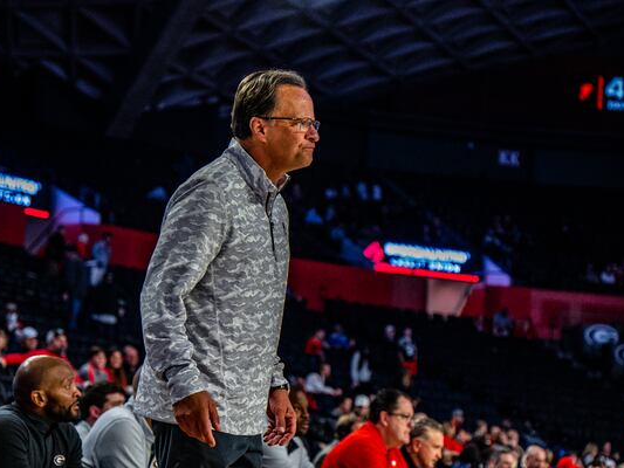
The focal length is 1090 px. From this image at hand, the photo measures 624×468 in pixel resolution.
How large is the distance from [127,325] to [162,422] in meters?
13.9

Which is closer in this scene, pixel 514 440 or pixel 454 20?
pixel 514 440

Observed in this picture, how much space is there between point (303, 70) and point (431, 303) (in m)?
7.08

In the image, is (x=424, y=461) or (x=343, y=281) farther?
(x=343, y=281)

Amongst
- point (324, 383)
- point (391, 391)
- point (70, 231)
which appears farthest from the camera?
point (70, 231)

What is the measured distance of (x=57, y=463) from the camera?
15.3ft

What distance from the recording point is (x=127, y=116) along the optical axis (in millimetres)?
24438

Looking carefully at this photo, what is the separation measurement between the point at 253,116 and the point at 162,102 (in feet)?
81.3

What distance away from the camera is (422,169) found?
3143cm

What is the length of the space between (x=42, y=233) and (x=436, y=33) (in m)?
12.4

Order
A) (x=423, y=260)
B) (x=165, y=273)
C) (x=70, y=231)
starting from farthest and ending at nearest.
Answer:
(x=423, y=260)
(x=70, y=231)
(x=165, y=273)

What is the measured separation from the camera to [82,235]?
18.6m

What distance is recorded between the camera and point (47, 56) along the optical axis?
77.0ft

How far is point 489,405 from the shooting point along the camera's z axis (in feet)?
67.4

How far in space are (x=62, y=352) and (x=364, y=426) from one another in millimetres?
5014

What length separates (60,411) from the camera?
4.54 meters

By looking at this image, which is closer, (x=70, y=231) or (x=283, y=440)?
(x=283, y=440)

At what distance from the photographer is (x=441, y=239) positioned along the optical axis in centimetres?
2753

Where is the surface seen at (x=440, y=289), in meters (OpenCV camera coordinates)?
(3.43, 1.48, 28.92)

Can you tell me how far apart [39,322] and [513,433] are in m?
6.45

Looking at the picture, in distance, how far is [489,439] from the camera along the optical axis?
11001mm

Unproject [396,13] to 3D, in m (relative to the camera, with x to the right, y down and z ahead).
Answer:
(2.11, -5.52, 27.16)

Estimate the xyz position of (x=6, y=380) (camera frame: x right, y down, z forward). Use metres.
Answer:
(-2.64, 1.27, 9.41)
